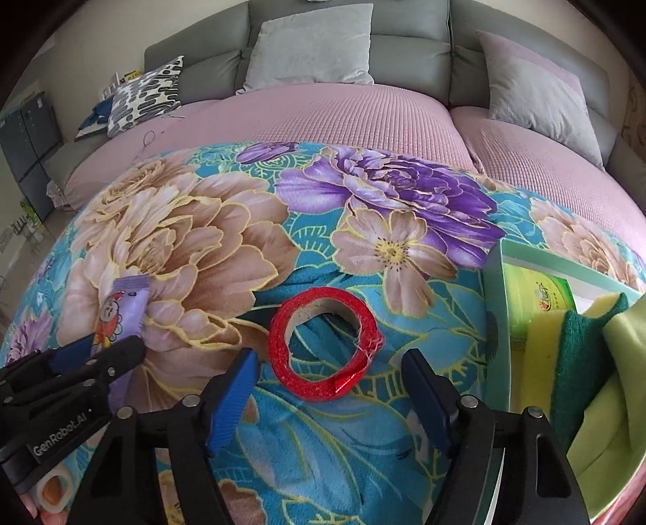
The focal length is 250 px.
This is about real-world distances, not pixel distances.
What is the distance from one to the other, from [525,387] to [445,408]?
5.6 cm

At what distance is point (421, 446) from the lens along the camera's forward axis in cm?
9.2

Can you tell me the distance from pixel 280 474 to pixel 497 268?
0.156 metres

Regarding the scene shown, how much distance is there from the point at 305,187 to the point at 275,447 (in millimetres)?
195

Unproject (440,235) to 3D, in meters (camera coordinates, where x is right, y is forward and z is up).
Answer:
(0.083, 0.165, 0.037)

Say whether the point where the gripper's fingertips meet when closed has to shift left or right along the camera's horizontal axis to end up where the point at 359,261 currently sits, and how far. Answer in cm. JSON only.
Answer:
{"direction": "right", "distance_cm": 1.9}

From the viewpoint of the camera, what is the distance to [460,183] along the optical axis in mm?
205

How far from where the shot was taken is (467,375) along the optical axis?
110 mm

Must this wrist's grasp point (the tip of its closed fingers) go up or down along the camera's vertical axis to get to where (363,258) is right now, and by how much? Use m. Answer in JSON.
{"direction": "up", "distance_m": 0.054}

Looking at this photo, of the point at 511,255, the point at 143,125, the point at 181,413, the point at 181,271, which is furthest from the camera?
the point at 143,125

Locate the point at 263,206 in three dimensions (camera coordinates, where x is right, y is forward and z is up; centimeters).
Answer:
(-5.3, 19.5, 6.6)

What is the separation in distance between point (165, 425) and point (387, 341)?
4.30 inches

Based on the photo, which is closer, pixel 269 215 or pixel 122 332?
pixel 122 332

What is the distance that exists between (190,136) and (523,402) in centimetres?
56.5

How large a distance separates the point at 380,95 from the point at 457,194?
0.400 m

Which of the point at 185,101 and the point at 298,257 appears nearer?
the point at 298,257

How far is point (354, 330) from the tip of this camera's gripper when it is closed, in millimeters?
18

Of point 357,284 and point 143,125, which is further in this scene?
point 143,125

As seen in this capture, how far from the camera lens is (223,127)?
351 millimetres

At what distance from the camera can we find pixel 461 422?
2.55 inches

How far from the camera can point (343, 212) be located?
18.3 cm

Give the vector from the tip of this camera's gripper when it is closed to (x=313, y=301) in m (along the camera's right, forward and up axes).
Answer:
(-0.008, -0.003, 0.028)

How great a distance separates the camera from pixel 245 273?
155mm

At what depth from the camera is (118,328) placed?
112 millimetres

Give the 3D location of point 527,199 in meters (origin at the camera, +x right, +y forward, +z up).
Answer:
(0.219, 0.195, 0.095)

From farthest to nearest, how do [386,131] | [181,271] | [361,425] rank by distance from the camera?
[386,131]
[181,271]
[361,425]

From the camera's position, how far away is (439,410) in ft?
0.229
